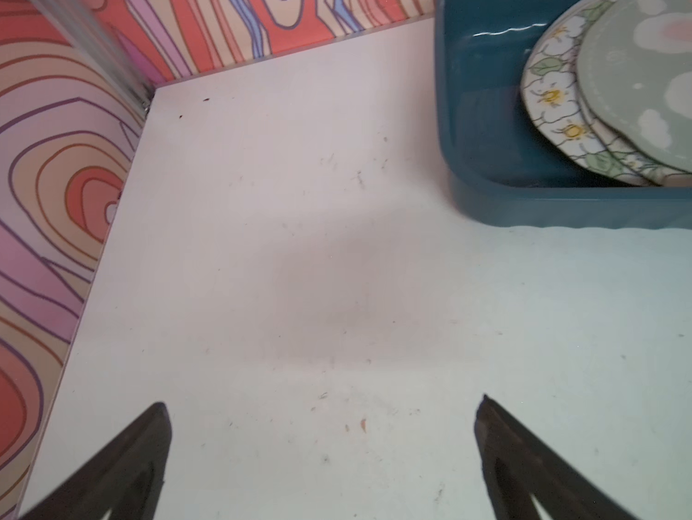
Shift the hand to face the coasters at pixel 665,106: how much over and up or down?
[A] left by 24.8 cm and up by 7.1 cm
[B] right by 24.8 cm and up by 7.1 cm
[C] right by 24.8 cm and down by 7.1 cm
[D] left by 24.8 cm and down by 7.1 cm
Answer:
[B]
Is the coasters at pixel 665,106 still farther away than 28 cm along the line the tool tip is pointing?
[A] No
[B] Yes
Answer:
[A]
